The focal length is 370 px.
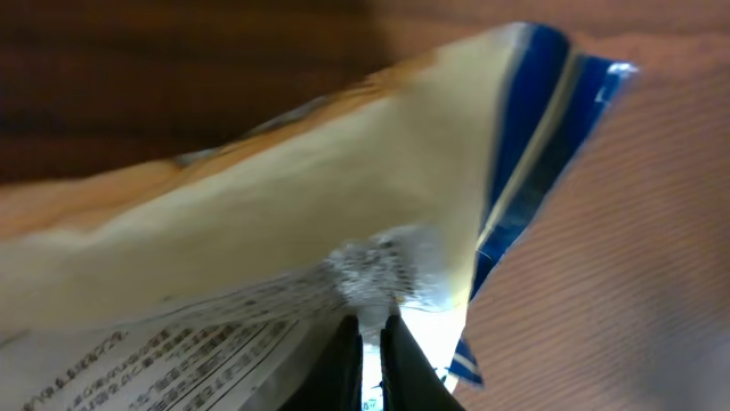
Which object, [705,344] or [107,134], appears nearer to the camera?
[107,134]

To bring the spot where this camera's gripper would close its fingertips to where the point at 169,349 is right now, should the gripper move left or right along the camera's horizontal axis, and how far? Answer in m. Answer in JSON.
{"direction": "left", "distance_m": 0.045}

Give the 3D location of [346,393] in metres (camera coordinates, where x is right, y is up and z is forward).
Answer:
(-0.004, -0.033, 0.066)

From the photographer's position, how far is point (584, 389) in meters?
0.176

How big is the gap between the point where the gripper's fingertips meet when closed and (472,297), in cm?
5.2

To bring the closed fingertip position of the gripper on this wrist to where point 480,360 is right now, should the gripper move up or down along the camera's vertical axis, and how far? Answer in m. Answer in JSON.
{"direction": "down", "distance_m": 0.025}

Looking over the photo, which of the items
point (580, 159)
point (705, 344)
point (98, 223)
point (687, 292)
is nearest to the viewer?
point (98, 223)

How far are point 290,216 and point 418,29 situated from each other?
0.198ft

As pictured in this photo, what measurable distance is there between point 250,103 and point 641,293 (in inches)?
7.60

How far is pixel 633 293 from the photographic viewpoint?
0.566 feet

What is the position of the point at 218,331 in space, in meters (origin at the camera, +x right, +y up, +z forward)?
(-0.036, -0.030, 0.089)

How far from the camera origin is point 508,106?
0.113m

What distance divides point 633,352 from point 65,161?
24.0 centimetres

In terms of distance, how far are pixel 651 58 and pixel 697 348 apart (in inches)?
7.05

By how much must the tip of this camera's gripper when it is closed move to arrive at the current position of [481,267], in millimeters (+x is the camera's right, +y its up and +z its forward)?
(41, 12, 34)

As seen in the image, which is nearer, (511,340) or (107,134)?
(107,134)

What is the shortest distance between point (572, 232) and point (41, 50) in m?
0.165

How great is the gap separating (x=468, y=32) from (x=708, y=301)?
216mm

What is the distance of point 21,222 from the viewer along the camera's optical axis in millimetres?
70

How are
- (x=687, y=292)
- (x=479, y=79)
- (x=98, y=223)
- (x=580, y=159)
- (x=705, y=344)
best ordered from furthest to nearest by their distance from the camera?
1. (x=705, y=344)
2. (x=687, y=292)
3. (x=580, y=159)
4. (x=479, y=79)
5. (x=98, y=223)

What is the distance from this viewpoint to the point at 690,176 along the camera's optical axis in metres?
0.166

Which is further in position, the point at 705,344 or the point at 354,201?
the point at 705,344

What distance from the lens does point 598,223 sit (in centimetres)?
14.8

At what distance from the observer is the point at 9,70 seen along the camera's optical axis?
0.229 feet

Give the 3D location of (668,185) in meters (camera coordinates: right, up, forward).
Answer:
(0.133, 0.009, 0.161)

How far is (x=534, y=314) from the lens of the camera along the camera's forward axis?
147mm

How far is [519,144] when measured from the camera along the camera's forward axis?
12.1 cm
